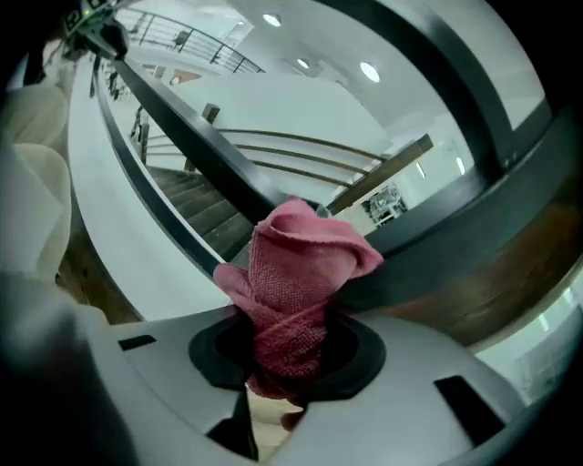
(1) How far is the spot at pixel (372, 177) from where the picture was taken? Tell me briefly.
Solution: 1.30 meters or so.
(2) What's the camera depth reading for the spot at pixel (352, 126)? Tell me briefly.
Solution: Close to 1.20 meters.
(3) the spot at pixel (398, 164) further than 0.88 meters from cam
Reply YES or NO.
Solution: YES
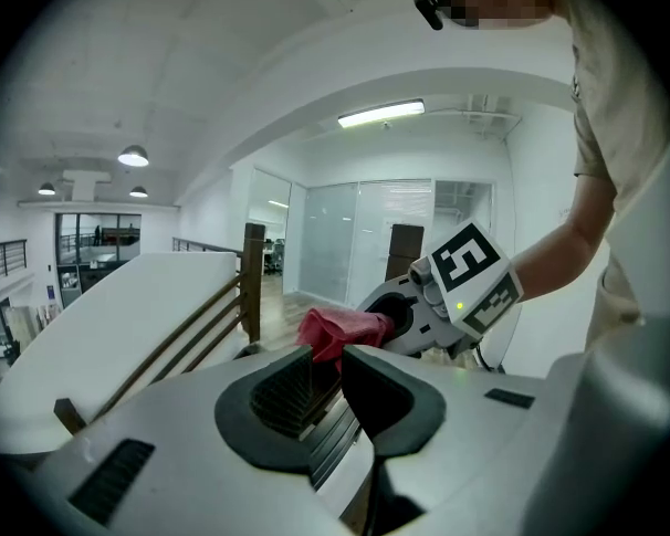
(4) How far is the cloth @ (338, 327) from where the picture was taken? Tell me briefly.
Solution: 0.17 meters or so.
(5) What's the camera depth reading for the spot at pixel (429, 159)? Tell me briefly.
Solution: Close to 2.24 meters.
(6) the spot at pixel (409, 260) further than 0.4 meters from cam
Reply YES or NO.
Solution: YES
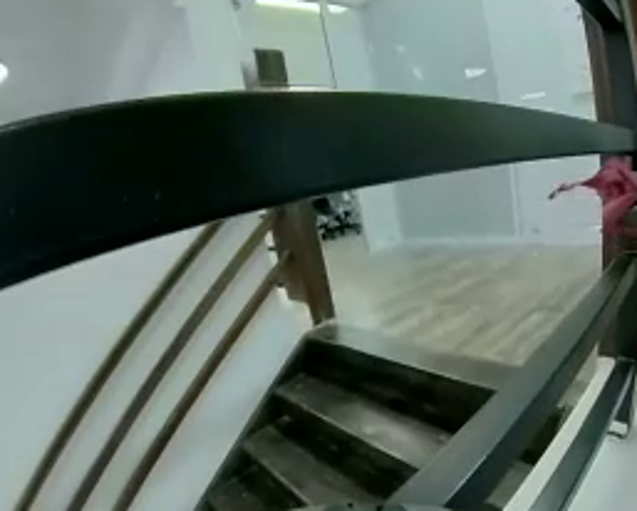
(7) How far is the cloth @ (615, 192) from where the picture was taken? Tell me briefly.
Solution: 0.40 meters or so.
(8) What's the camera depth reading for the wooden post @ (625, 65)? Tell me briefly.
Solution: Close to 0.44 meters.
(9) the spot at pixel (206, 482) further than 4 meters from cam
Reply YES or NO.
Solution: NO
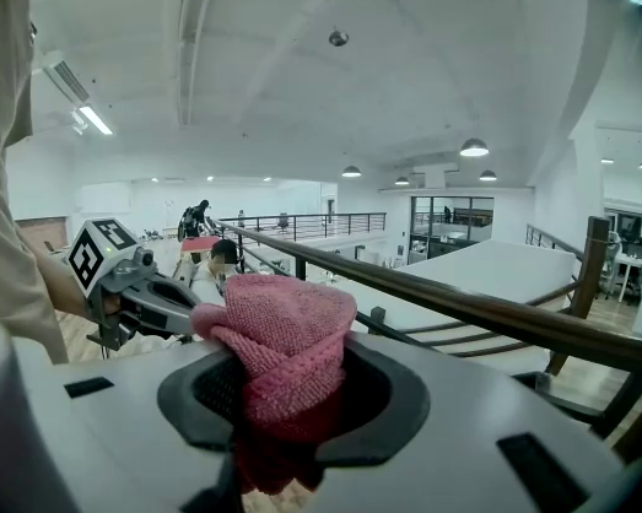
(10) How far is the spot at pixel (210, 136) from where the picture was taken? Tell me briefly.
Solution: 3.38 meters or so.
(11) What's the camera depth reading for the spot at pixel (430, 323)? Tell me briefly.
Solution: Close to 2.03 meters.
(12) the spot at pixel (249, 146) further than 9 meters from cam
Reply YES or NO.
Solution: NO
